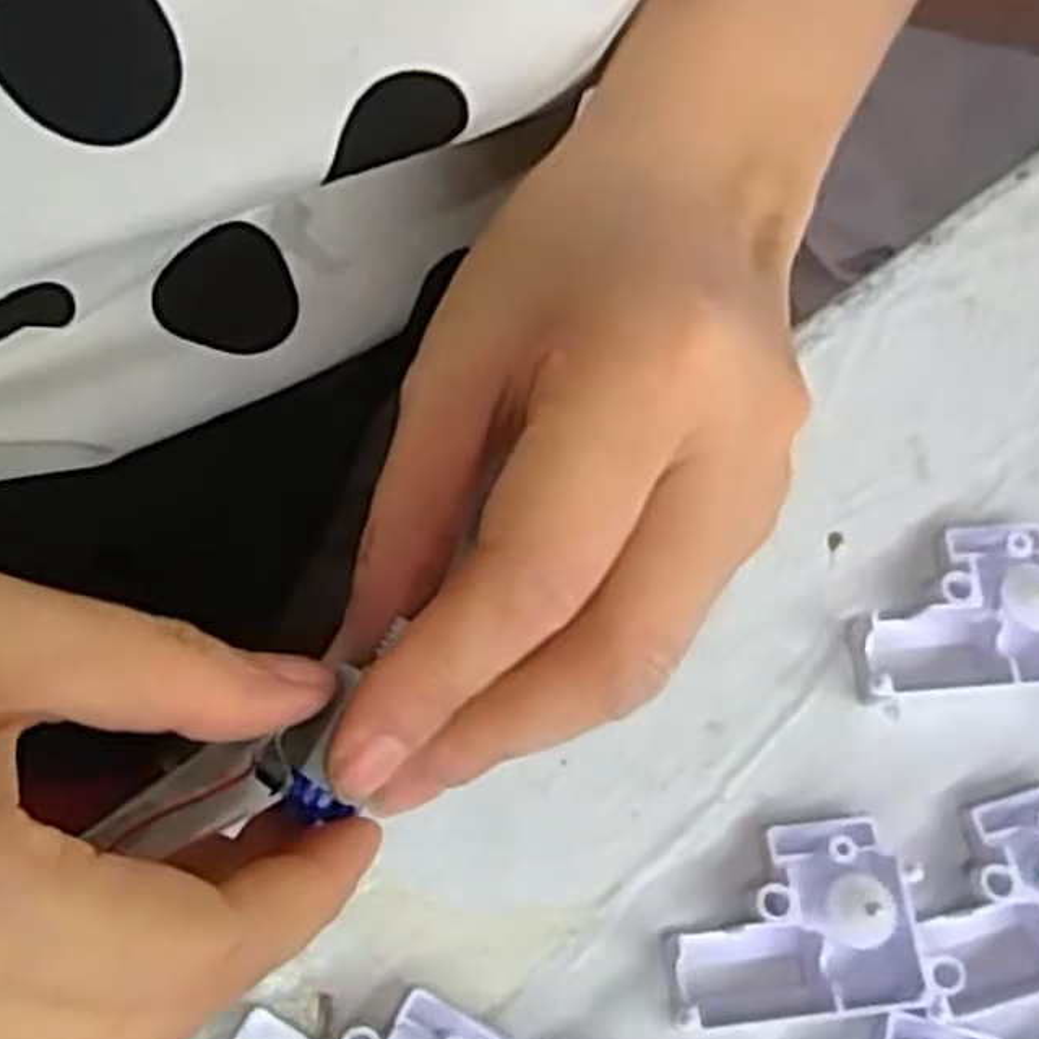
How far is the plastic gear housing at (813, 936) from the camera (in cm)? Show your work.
Opposite edges: (669, 941), (919, 941)
Actual span ~ 4.7 cm
Span in pixels = 919 - 669 = 250 px
Focal length ~ 1230 px
Depth = focal length * actual span / span in pixels = 1230 * 4.7 / 250 = 23.1 cm
